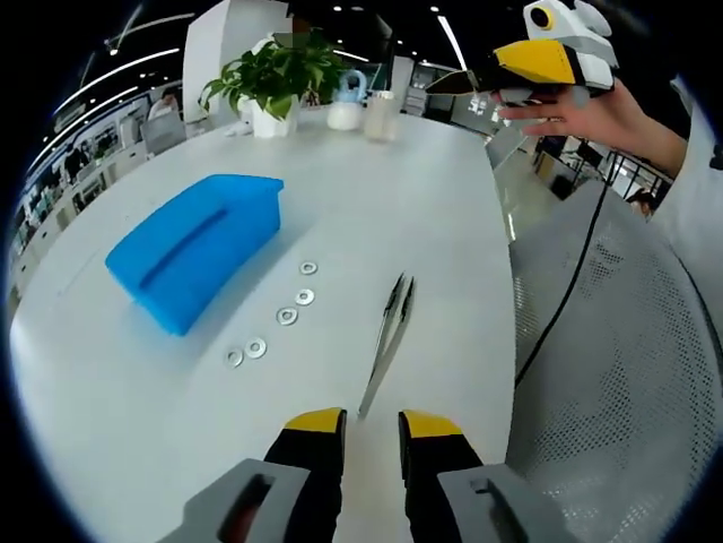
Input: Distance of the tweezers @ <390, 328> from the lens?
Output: Roughly 17.4 cm.
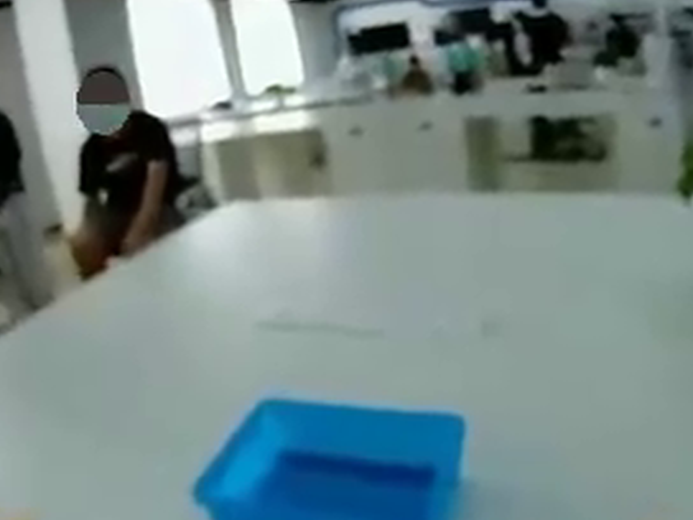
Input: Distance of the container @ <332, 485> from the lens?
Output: Roughly 39.6 cm.
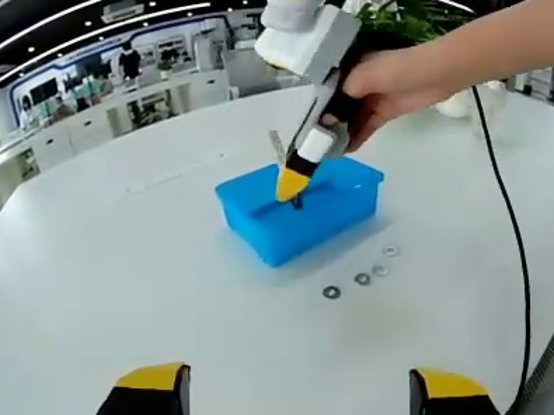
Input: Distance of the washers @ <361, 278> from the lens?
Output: Roughly 27.0 cm.
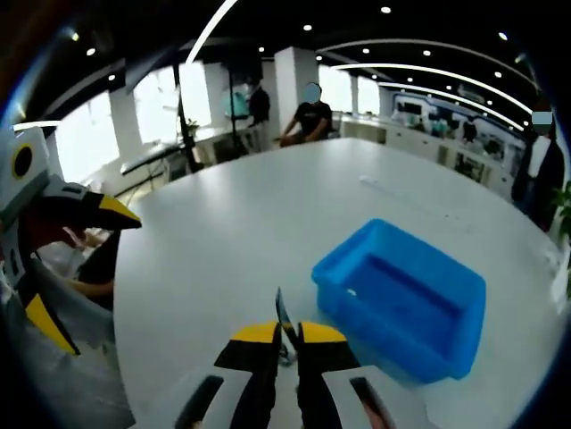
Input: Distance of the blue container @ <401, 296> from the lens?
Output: Roughly 17.9 cm.
